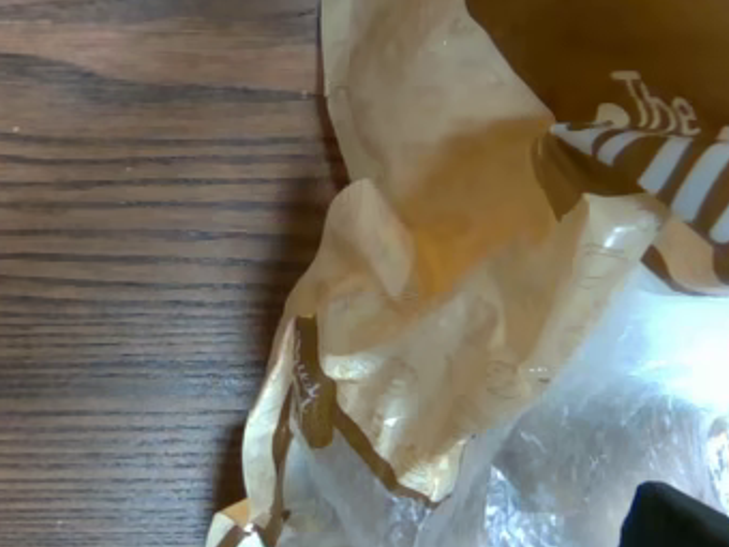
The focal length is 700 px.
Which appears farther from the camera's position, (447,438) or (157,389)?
(157,389)

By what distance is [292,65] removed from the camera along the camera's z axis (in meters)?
0.136

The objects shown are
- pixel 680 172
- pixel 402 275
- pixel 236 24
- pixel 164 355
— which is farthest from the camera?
pixel 164 355

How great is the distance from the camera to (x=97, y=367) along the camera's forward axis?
15.3 centimetres

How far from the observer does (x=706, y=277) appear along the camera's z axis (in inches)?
3.30

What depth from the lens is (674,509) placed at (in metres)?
0.090

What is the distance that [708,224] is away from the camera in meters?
0.077

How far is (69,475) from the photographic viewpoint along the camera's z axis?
0.162m

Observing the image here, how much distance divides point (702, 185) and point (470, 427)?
3.8 centimetres

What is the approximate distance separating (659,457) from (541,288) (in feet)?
0.192

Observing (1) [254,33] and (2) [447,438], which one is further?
(1) [254,33]

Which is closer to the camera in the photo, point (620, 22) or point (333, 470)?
point (620, 22)

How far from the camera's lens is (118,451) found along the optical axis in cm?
16.1

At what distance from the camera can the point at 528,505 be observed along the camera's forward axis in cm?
11.8

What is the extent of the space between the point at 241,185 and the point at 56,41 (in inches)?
1.79

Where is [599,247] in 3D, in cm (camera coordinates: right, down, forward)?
(2.6, -0.3, 8.1)

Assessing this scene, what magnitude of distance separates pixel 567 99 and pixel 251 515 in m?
0.102

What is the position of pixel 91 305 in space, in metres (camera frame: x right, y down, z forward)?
(-0.060, 0.007, 0.148)

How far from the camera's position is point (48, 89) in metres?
0.131

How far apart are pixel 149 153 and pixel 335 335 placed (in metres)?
0.062

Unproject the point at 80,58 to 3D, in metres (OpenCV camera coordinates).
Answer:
(-0.055, -0.042, 0.130)

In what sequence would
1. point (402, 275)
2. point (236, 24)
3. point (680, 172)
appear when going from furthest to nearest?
point (236, 24) → point (402, 275) → point (680, 172)

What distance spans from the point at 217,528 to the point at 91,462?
35 mm
